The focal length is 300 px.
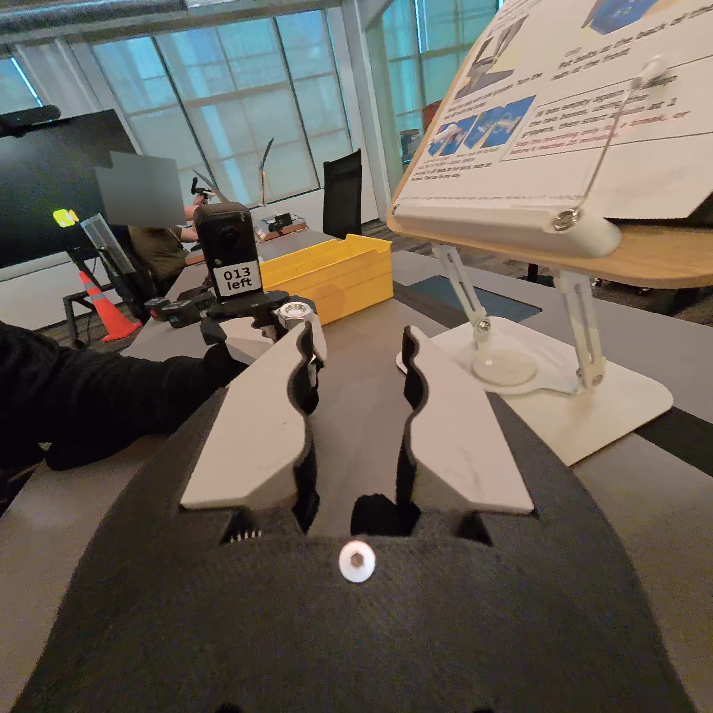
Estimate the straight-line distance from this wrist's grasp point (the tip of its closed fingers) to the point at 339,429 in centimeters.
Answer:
18.7

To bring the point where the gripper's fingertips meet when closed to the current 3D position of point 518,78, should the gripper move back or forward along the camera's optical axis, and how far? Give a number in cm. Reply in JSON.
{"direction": "forward", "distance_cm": 8.5}

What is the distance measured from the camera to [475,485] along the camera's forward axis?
66mm

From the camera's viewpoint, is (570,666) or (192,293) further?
(192,293)

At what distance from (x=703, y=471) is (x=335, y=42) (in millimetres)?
6074

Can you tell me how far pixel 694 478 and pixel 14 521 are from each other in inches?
23.73

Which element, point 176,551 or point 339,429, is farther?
point 339,429

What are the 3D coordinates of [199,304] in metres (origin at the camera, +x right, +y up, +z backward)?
(-0.461, 0.152, -0.877)

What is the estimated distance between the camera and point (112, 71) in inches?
143.11

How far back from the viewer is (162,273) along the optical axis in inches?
82.29

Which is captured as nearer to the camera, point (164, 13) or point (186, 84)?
point (164, 13)

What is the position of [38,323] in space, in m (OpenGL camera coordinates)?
(-4.233, 0.437, -3.981)

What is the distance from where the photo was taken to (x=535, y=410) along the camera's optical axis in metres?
0.27

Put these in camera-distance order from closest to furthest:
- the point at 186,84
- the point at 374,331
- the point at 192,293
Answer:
the point at 374,331
the point at 192,293
the point at 186,84

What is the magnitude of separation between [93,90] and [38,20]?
704 mm

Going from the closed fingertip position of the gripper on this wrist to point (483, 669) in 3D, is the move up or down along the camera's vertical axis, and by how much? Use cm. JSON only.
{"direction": "down", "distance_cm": 5.5}

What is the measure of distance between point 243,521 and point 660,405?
326 mm

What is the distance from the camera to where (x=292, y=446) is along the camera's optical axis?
0.244 ft

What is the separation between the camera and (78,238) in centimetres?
300.9

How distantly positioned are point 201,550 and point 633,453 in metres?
0.29

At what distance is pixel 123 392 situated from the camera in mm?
356

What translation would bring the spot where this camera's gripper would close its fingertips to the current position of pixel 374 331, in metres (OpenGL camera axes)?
(0.028, 0.026, -0.329)

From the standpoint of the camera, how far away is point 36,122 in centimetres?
257.7

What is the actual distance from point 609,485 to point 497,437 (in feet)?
0.66

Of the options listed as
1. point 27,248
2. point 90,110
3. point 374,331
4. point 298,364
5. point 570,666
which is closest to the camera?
point 570,666

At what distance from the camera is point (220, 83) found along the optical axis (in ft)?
13.24

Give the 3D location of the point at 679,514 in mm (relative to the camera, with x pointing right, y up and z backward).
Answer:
(197, -97, -183)
